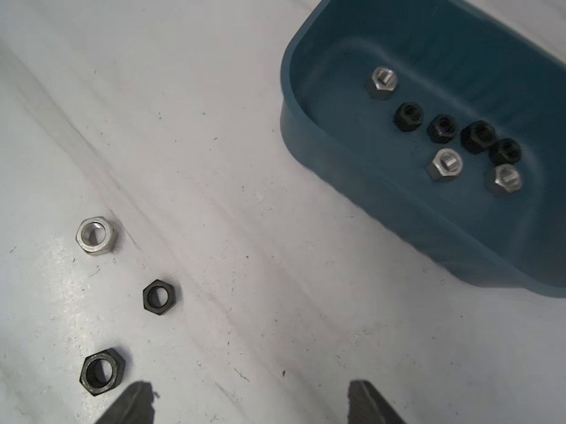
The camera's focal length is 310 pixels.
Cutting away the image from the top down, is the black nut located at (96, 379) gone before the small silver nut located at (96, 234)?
no
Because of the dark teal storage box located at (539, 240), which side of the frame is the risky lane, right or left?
right
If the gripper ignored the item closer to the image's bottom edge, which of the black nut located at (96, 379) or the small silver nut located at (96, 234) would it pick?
the small silver nut
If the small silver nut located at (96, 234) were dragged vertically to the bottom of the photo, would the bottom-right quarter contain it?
no
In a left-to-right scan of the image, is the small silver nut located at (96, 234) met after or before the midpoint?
before
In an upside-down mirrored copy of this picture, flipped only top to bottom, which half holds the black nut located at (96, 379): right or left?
left
